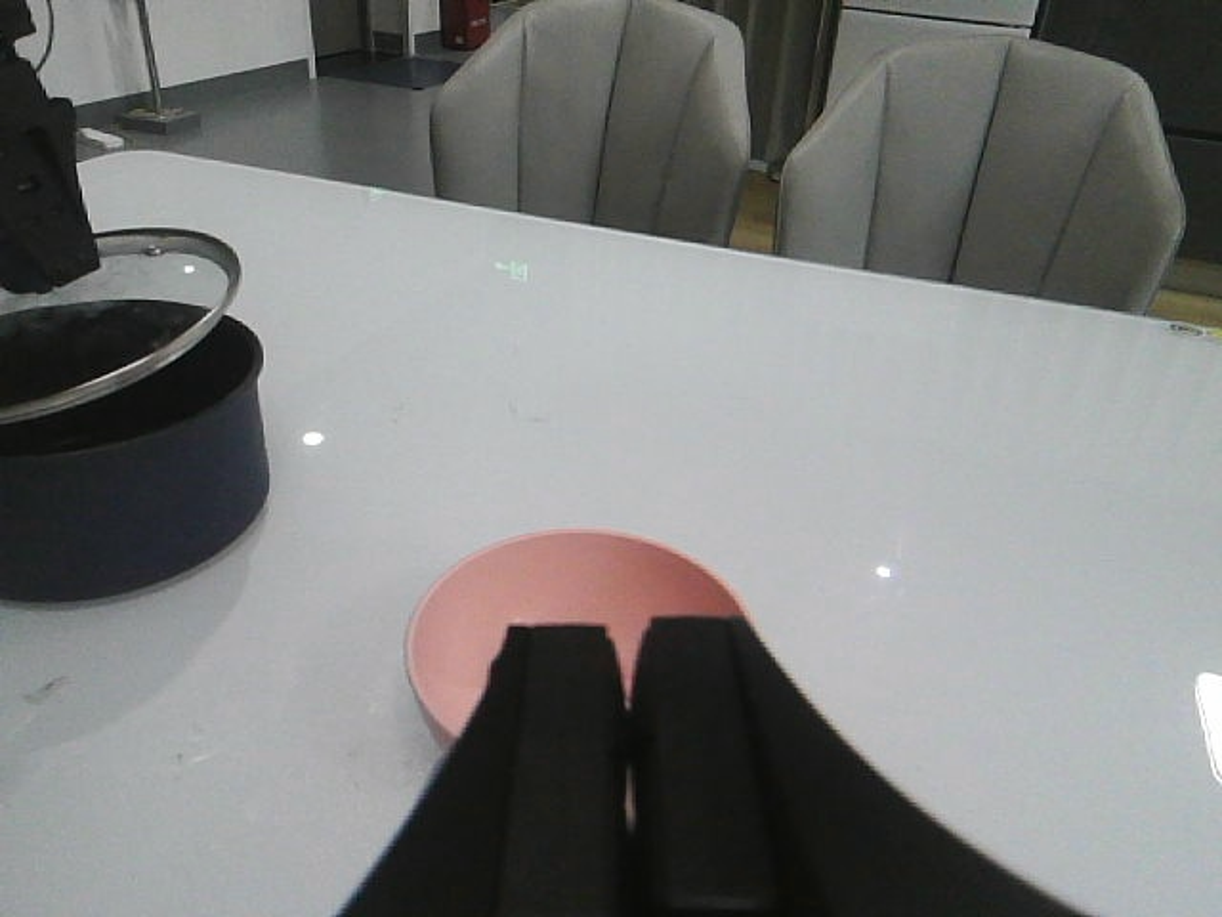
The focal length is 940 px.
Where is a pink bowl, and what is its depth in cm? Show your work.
Pixel: (617, 581)
Opposite edges: (407, 663), (708, 572)
Span in the image = sqrt((708 - 407)^2 + (663 - 572)^2) = 314 px
Actual span ≈ 13.6 cm
Depth = focal length * actual span / span in the image = 940 * 13.6 / 314 = 40.7 cm
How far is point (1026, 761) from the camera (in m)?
0.398
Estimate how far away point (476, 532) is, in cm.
51.3
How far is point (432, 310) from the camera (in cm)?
76.6
